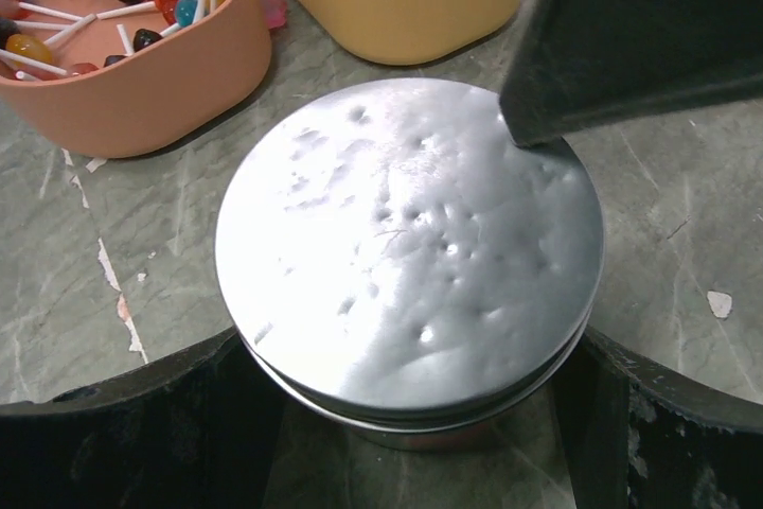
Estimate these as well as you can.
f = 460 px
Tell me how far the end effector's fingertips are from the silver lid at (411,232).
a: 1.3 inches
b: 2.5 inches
b: 2.5 inches
